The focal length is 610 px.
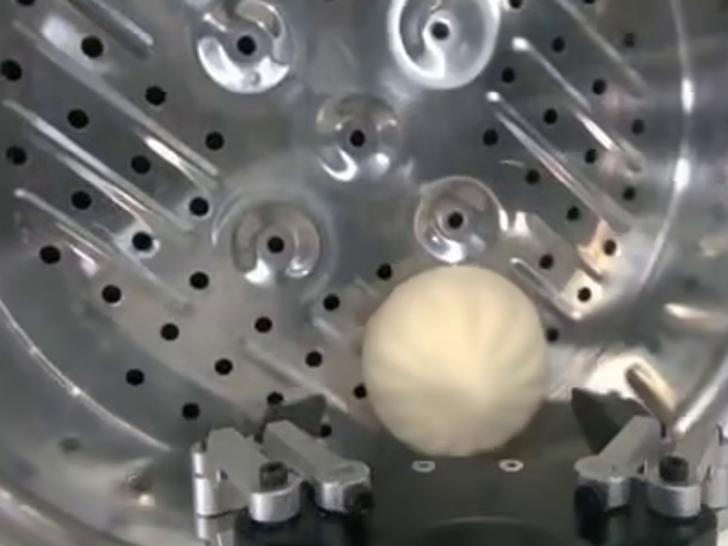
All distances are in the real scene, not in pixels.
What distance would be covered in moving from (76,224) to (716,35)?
0.251 m

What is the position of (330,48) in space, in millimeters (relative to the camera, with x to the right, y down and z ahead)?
(-12, -82, 225)

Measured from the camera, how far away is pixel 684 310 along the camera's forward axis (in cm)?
22.3

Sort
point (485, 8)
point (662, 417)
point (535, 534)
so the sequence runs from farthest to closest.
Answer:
point (485, 8)
point (662, 417)
point (535, 534)

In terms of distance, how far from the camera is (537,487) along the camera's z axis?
0.150 metres

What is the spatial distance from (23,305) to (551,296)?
0.203m

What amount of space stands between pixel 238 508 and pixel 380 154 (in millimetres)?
135

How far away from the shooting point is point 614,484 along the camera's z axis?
0.142 meters

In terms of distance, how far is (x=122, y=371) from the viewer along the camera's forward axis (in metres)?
0.246

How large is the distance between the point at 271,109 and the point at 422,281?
0.275ft

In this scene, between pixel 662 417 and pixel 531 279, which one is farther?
pixel 531 279

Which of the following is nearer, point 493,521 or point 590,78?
point 493,521

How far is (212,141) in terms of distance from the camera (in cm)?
22.9

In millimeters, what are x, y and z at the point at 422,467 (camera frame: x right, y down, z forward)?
(16, 52, 164)

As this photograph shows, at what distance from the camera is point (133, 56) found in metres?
0.220

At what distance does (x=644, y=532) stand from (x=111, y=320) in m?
0.195

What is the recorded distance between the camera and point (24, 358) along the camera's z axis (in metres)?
0.233

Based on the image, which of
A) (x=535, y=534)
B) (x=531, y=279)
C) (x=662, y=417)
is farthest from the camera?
(x=531, y=279)

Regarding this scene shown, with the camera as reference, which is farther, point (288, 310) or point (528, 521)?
point (288, 310)

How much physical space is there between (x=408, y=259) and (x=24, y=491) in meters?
0.145

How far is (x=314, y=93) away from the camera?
0.748ft

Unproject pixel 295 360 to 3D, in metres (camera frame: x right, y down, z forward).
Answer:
(-0.027, 0.035, 0.252)

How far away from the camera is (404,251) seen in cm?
24.4
